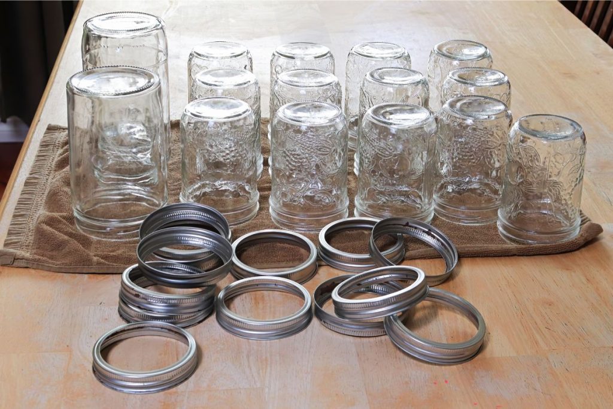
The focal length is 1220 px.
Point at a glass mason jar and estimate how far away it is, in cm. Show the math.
Position in the image: (115, 150)
Endpoints: (115, 239), (117, 66)
Span in pixels = sqrt((117 - 115)^2 + (239 - 66)^2) = 173 px
Real span: about 15.2 cm
Depth = focal length * real span / span in pixels = 1220 * 15.2 / 173 = 107.2 cm
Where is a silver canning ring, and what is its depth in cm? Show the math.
Position in the image: (145, 376)
Endpoints: (92, 365), (196, 354)
Span in pixels = sqrt((196 - 92)^2 + (365 - 354)^2) = 105 px
Real span: about 7.7 cm
Depth = focal length * real span / span in pixels = 1220 * 7.7 / 105 = 89.5 cm
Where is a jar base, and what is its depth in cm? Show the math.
Position in the image: (534, 236)
Endpoints: (498, 232), (576, 235)
Span in pixels = sqrt((576 - 498)^2 + (235 - 232)^2) = 78 px
Real span: about 6.9 cm
Depth = focal length * real span / span in pixels = 1220 * 6.9 / 78 = 107.9 cm
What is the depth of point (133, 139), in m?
1.07
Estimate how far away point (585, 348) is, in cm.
94.1
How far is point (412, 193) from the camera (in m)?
1.09
